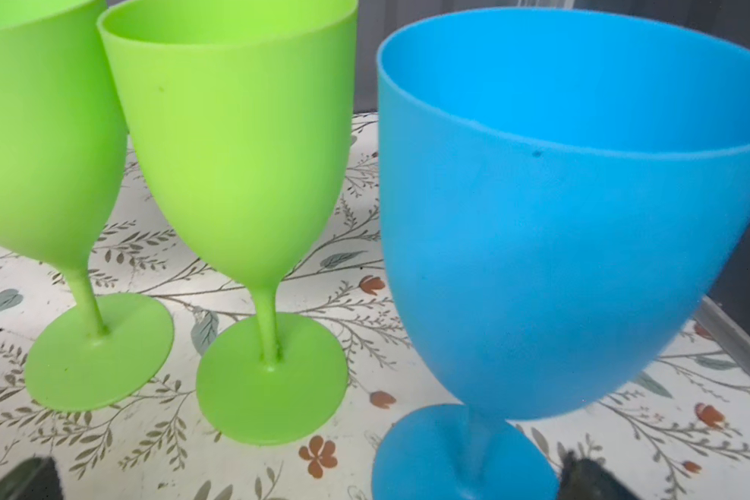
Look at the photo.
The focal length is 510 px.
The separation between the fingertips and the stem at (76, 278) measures 183 mm.
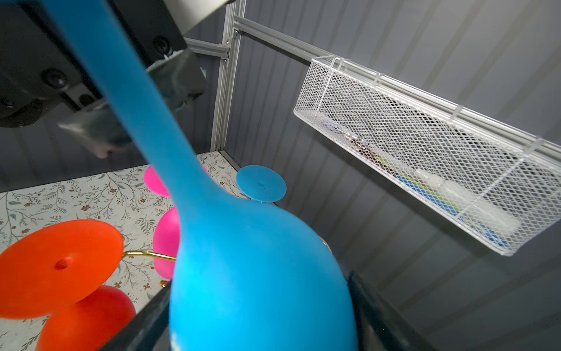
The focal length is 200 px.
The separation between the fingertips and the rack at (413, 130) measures 365 mm.
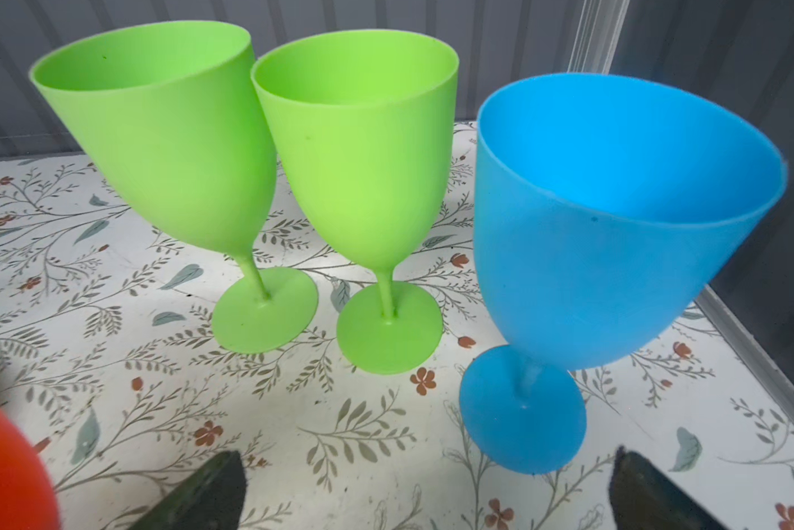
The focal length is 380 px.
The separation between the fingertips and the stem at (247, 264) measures 194 mm.
